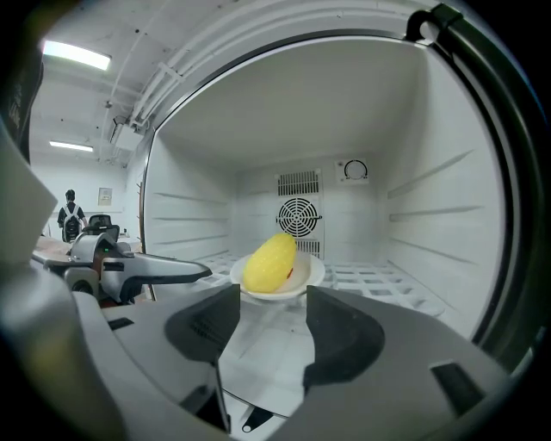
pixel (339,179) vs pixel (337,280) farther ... Pixel (339,179).
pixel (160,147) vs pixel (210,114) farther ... Pixel (160,147).
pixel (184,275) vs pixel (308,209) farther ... Pixel (308,209).
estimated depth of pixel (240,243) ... 329mm.
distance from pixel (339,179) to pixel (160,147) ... 333mm.
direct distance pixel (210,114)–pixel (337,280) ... 280mm.
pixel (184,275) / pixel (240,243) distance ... 232mm.
